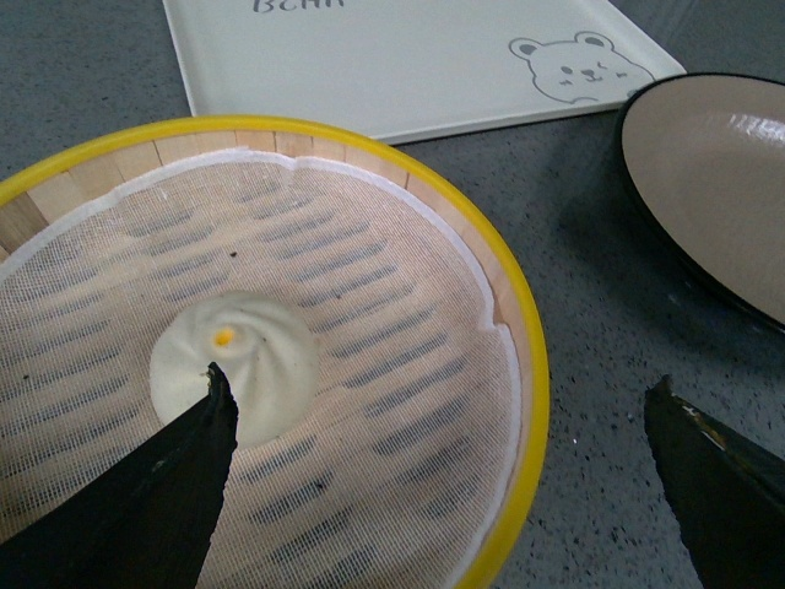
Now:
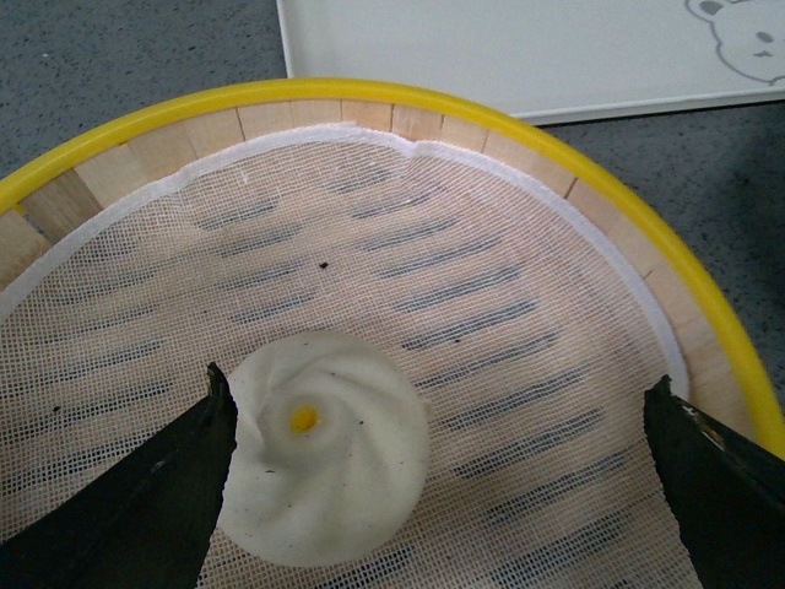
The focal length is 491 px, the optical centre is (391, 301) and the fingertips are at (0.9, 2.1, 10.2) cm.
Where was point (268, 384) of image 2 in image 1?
[195, 322]
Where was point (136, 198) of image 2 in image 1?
[76, 214]
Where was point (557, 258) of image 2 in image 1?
[407, 233]
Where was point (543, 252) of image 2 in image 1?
[397, 229]
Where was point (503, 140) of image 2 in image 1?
[357, 151]
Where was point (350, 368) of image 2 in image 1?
[255, 307]
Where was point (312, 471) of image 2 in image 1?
[232, 371]
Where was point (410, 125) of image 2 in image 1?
[289, 146]
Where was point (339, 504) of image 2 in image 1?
[253, 392]
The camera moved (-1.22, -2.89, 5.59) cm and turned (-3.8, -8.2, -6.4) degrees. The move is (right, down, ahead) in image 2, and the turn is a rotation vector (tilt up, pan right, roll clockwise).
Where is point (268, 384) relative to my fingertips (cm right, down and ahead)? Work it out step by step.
In image 1: (195, 322)
Lens distortion: small
Without the rotation = (195, 322) rotated by (3.8, 8.2, 6.4) degrees = (273, 272)
Shift in y = 272 - 384 = -112 px
Pixels from centre = 272 - 301 = -29 px
Depth = (focal length * move down - pixels from centre * move ahead) / shift = (491 * (-2.89) - (-29) * 5.59) / (-112) = (-1418.99 - (-162.11)) / (-112) = -1256.88 / (-112) = 11.2 cm
Right of the camera = (x - centre x) * depth / focal length = (268 - 391) * 11.2 / 491 = -2.8 cm
Down from the camera = (y - centre y) * depth / focal length = (384 - 301) * 11.2 / 491 = 1.9 cm
Offset = (right, down, depth) - fingertips = (-2.8, 1.9, 11.2) - (0.9, 2.1, 10.2) = (-3.7, -0.2, 1.0) cm
Between the fingers? maybe
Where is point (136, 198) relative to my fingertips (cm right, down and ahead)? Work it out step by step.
In image 1: (76, 214)
Lens distortion: small
Without the rotation = (76, 214) rotated by (3.8, 8.2, 6.4) degrees = (176, 159)
Shift in x = 176 - 136 = 40 px
Pixels from centre = 176 - 391 = -215 px
Depth = (focal length * move right - pixels from centre * move ahead) / shift = (491 * (-1.22) - (-215) * 5.59) / 40 = (-599.02 - (-1201.85)) / 40 = 602.83 / 40 = 15.1 cm
Right of the camera = (x - centre x) * depth / focal length = (136 - 391) * 15.1 / 491 = -7.8 cm
Down from the camera = (y - centre y) * depth / focal length = (198 - 301) * 15.1 / 491 = -3.2 cm
Offset = (right, down, depth) - fingertips = (-7.8, -3.2, 15.1) - (0.9, 2.1, 10.2) = (-8.7, -5.3, 4.9) cm
Between the fingers? no
